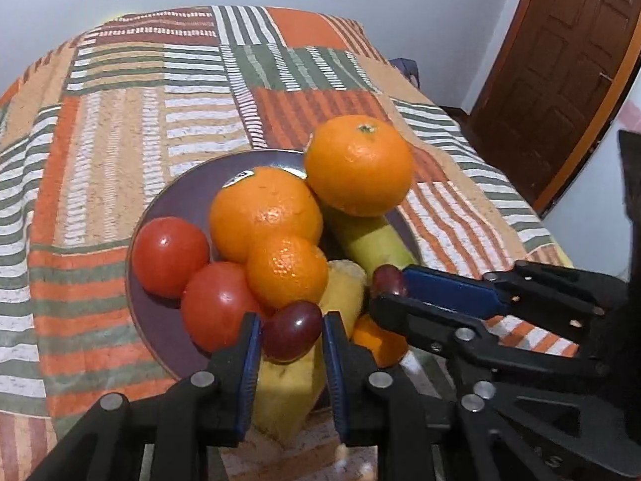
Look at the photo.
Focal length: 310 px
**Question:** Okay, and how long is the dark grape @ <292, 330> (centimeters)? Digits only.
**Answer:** 2.9

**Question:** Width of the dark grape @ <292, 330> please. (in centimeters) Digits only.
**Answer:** 2.0

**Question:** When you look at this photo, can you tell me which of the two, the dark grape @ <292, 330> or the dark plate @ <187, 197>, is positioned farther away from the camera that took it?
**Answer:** dark plate

